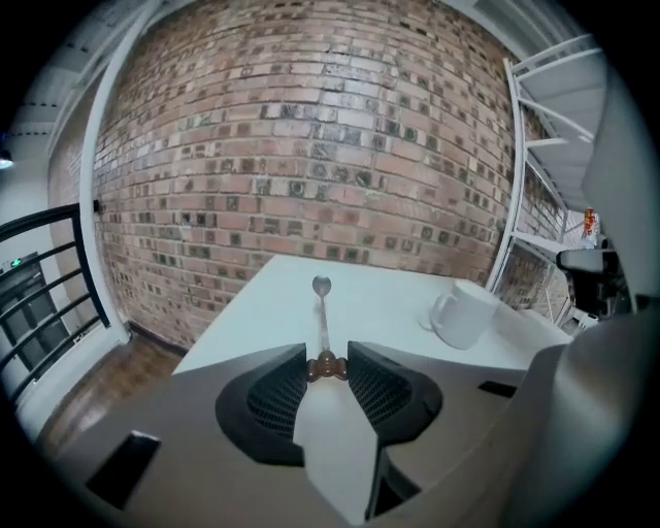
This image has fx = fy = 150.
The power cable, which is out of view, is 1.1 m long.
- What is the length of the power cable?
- The power cable is 1.1 m long.
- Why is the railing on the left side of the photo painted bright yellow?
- The railing on the left isn't yellow; it is black.
- What's the camera's distance to point (x=216, y=139)?
- From where the picture was taken, point (x=216, y=139) is about 36.7 centimeters away.
- In this picture, how far from the camera is the cup @ (x=464, y=312)?
- From the lens, the cup @ (x=464, y=312) is about 18.4 centimeters away.
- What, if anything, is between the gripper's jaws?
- The jaws are at the brown, knobbly handle end of a spoon.
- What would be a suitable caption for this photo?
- Robot gripper with a spoon by a brick wall
- what is distance between point (x=260, y=236) and the cup @ (x=464, y=312)
- The straight-line distance between point (x=260, y=236) and the cup @ (x=464, y=312) is 55.0 centimeters.
- How far is point (x=294, y=244) from me, looking through this camera?
- The picture puts point (x=294, y=244) at a depth of 49.9 centimeters.
